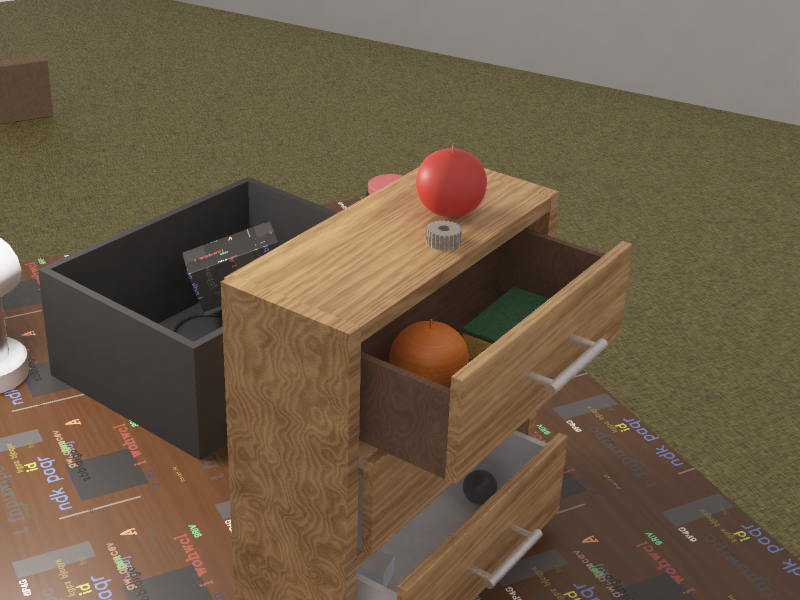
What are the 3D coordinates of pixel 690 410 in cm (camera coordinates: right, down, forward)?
(73.4, 27.9, 330.0)

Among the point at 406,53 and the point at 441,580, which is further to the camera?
the point at 406,53

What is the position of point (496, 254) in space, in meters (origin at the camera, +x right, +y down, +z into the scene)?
(0.108, -0.051, 1.467)

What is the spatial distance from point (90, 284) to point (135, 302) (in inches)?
3.89

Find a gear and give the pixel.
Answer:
[444, 235]

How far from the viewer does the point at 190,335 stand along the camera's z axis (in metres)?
1.93

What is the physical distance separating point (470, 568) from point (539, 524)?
16.7 cm

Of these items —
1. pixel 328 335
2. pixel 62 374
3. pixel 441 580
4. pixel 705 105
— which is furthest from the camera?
pixel 705 105

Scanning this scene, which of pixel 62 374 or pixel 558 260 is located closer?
pixel 558 260

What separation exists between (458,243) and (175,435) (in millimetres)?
572

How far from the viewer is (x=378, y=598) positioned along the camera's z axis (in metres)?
1.33

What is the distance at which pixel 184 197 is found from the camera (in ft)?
13.99

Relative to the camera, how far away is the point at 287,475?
4.231ft

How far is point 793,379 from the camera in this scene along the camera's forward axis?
3.44 metres

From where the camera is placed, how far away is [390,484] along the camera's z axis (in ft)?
4.23

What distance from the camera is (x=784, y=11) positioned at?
4806 millimetres

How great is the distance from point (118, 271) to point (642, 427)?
765 mm

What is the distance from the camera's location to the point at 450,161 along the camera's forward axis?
1.33m
